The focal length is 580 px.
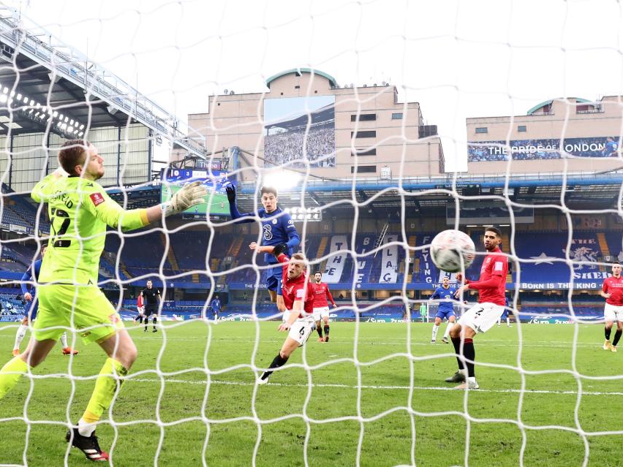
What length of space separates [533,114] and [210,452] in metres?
44.9

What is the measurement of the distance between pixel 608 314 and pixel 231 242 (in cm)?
3079

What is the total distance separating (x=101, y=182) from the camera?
36164mm

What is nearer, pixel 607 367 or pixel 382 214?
pixel 607 367

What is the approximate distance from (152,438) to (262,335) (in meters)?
12.2

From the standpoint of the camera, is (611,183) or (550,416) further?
(611,183)

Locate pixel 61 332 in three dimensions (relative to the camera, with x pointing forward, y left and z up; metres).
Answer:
(4.04, 1.75, -0.70)

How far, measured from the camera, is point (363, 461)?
12.1 feet

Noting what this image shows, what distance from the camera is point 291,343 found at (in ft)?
21.2

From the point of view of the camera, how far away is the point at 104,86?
25283 mm

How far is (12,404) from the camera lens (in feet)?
17.7

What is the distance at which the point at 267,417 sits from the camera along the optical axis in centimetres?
491

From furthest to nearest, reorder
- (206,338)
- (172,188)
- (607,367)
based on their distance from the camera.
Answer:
(172,188) → (206,338) → (607,367)

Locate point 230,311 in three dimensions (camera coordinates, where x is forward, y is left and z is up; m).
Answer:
(36.46, 5.08, -4.91)

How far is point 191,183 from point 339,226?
36427mm

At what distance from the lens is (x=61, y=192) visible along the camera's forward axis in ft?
13.1

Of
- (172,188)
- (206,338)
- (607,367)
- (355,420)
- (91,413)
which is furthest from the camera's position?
(172,188)

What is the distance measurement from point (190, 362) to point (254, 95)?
35.2 metres

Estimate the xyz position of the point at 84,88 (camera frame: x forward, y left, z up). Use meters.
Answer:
(23.54, 9.24, 5.89)

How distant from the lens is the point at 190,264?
3855cm

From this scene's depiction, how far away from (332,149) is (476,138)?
1188 centimetres

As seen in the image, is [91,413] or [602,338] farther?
[602,338]

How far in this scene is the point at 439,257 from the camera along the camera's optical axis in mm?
4910
